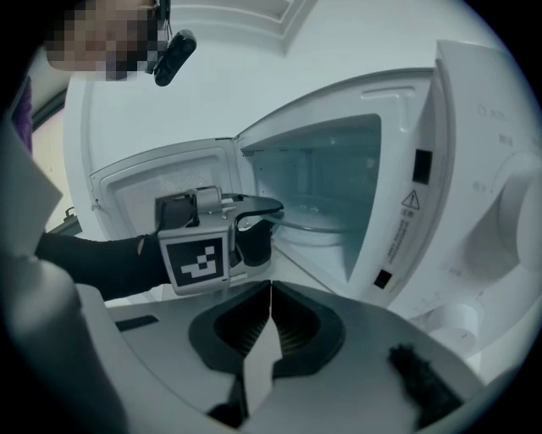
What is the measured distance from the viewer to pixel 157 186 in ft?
0.698

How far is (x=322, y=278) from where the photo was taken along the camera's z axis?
0.567 feet

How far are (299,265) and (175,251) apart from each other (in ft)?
0.676

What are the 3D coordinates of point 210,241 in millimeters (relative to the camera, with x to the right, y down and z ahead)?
(-49, 18, 93)

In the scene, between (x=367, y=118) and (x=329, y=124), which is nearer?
(x=367, y=118)

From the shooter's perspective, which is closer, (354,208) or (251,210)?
(251,210)

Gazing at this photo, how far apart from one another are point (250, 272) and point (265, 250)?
36 millimetres

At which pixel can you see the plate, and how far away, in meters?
[315, 223], 0.293 meters

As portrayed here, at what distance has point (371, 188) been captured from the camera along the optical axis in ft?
0.942

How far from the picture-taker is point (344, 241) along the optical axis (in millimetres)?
218

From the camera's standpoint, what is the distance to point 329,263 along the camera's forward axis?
176 mm

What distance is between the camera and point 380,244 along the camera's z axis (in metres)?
0.091

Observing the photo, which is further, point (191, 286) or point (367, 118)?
point (191, 286)

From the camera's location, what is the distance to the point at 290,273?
22.0 centimetres

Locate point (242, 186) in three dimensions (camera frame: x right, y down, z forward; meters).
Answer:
(-0.077, -0.078, 0.312)

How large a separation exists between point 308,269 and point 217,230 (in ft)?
0.525

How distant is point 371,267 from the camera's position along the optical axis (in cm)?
10.3

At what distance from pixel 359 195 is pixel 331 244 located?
0.209 meters
